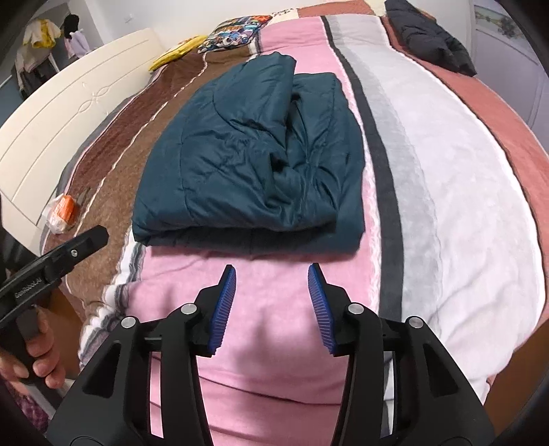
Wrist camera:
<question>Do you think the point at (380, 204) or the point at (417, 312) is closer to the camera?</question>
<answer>the point at (417, 312)</answer>
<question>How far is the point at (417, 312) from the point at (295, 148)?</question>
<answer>219 millimetres</answer>
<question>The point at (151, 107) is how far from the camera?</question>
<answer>677 millimetres</answer>
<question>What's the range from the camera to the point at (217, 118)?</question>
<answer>201 millimetres</answer>
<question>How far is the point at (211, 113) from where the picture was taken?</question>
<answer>206 millimetres</answer>
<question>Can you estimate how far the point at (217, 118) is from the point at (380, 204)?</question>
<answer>214 millimetres</answer>
